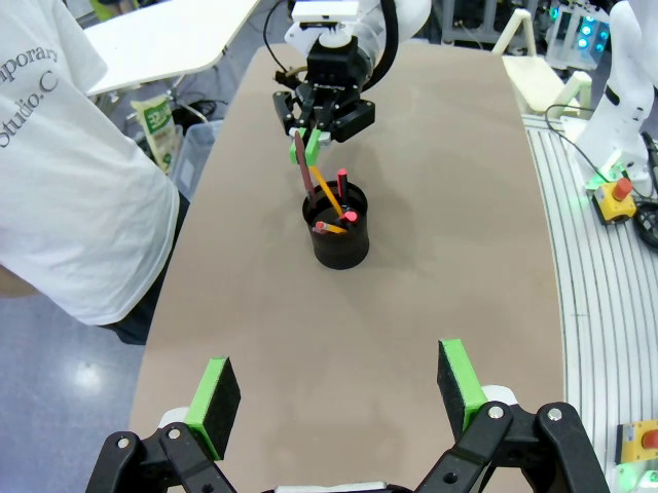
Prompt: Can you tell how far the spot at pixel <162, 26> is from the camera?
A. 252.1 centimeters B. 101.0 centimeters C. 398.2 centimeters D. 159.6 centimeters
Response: B

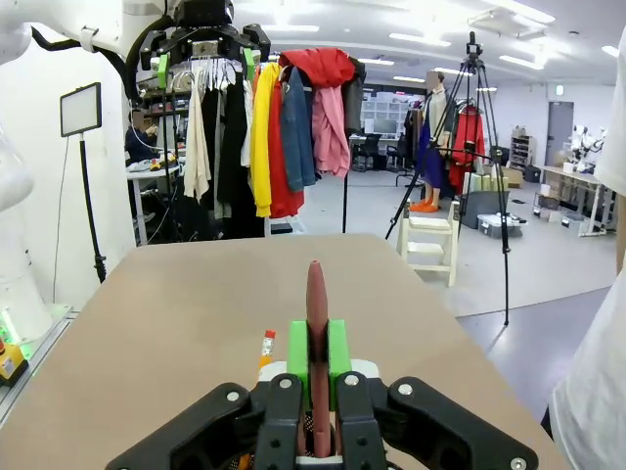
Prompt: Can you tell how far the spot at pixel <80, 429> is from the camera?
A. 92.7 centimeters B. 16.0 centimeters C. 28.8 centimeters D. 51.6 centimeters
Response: C

